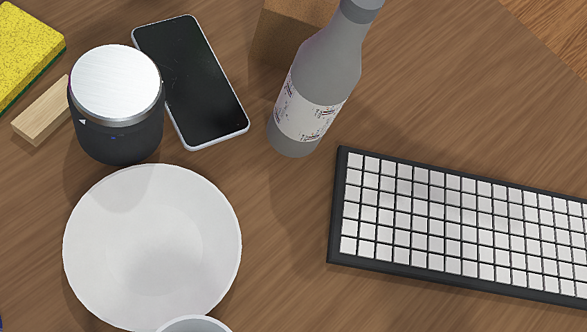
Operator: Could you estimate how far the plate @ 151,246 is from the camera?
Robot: 52.7cm
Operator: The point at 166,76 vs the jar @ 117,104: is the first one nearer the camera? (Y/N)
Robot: N
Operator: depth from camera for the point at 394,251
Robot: 57.0cm
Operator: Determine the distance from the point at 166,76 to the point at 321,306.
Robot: 28.8cm
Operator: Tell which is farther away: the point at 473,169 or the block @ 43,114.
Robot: The point at 473,169
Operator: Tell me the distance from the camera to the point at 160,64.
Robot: 60.1cm
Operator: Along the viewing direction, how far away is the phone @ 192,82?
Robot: 60.1cm
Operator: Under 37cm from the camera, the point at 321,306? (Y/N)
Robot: N
